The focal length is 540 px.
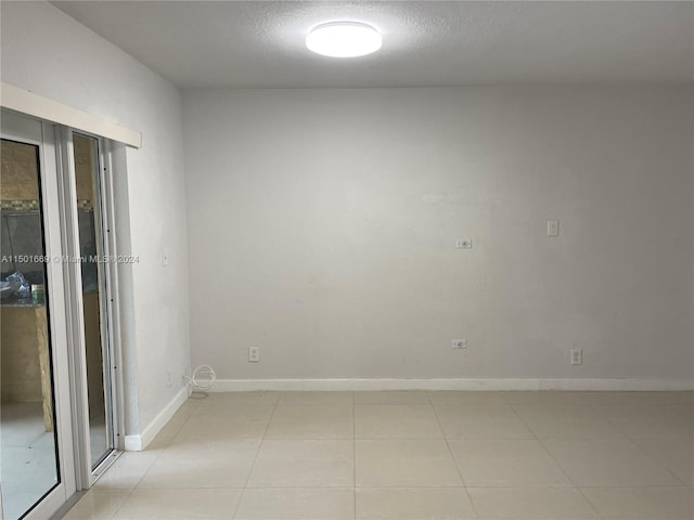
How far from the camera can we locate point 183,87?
3.96m

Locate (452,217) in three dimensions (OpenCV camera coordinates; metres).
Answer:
(0.80, -0.32, 4.13)

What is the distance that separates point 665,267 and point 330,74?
2.88 metres

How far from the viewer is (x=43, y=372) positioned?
2479 millimetres

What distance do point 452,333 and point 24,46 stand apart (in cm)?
325

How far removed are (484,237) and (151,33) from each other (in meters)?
2.65

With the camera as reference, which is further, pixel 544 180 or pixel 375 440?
pixel 544 180

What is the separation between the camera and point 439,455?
10.2 ft

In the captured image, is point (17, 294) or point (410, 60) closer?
point (17, 294)

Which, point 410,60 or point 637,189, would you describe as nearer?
point 410,60

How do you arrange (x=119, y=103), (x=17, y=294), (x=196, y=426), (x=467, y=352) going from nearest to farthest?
(x=17, y=294) → (x=119, y=103) → (x=196, y=426) → (x=467, y=352)

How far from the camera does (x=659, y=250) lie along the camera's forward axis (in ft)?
13.5

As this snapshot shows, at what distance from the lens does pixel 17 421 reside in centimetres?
231

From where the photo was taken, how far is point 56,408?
8.31 ft

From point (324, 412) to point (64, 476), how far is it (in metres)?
1.70

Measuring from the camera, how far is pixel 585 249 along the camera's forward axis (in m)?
4.12

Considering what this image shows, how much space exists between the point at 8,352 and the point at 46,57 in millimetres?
1251

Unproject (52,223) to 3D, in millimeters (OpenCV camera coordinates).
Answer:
(-1343, -166, 2482)

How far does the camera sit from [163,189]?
3.67 metres

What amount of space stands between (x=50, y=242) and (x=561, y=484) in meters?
2.74

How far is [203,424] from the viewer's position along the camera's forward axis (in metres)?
3.62

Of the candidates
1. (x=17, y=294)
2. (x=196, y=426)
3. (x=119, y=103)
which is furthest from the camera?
(x=196, y=426)

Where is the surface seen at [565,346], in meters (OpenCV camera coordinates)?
(1.68, 0.66, 4.19)
